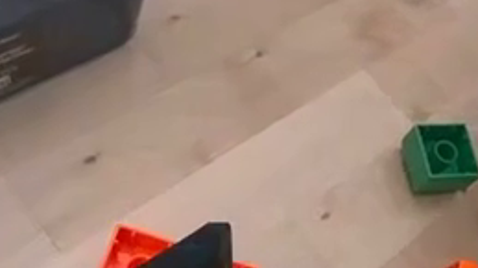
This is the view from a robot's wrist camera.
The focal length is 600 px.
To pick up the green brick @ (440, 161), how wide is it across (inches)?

1.5 inches

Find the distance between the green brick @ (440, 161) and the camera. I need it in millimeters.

323 millimeters

